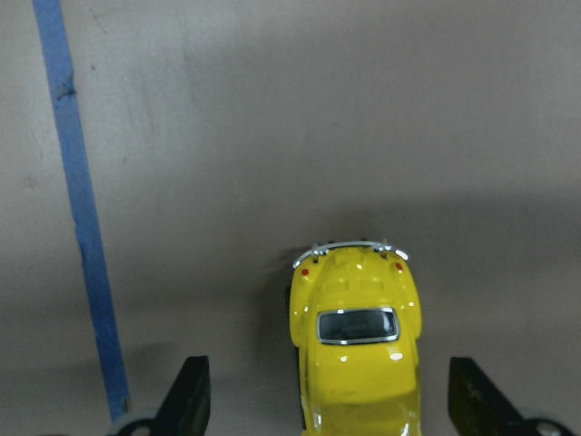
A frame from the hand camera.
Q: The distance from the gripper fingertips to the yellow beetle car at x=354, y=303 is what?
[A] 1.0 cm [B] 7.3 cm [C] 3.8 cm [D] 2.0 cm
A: [C] 3.8 cm
